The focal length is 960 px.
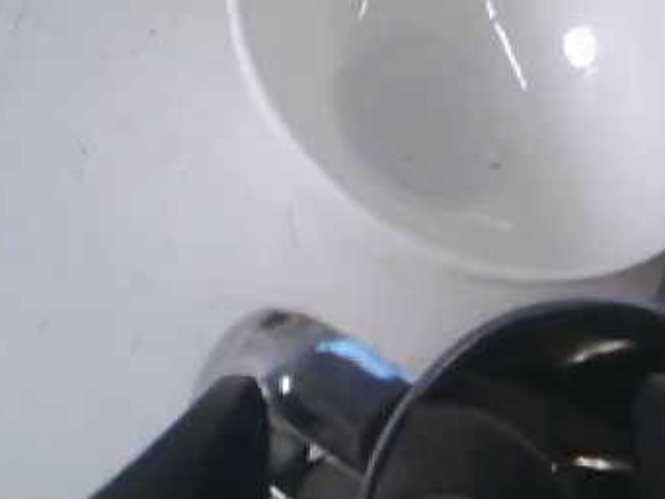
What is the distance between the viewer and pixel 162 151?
22.3 centimetres

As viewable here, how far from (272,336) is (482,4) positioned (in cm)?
15.1

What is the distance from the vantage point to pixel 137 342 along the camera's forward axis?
20.7 cm

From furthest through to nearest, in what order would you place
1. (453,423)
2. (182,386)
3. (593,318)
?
(182,386) → (453,423) → (593,318)

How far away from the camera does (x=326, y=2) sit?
0.242 meters

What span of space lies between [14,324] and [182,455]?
0.376 ft

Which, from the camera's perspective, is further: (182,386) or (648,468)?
(182,386)

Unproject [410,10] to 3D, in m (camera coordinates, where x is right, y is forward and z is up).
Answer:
(0.021, 0.254, 0.064)

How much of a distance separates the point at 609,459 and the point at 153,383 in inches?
3.68

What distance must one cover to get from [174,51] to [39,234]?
0.180 feet

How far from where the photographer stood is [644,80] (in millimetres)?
226

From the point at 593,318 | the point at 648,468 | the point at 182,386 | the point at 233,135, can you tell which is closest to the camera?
the point at 648,468

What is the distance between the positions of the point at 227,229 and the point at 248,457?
0.117 metres

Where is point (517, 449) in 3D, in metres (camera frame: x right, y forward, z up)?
(0.036, 0.187, -0.039)

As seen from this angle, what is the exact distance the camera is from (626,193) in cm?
21.8

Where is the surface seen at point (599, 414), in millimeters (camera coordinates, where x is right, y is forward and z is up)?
(51, 180, -31)

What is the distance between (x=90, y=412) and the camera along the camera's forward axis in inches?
7.88

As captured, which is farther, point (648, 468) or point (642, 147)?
point (642, 147)

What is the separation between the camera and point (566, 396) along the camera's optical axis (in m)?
0.178

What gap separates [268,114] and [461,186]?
0.081 m

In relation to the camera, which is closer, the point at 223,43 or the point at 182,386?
the point at 182,386

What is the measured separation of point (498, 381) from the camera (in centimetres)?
17.3

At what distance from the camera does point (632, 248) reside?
0.627ft
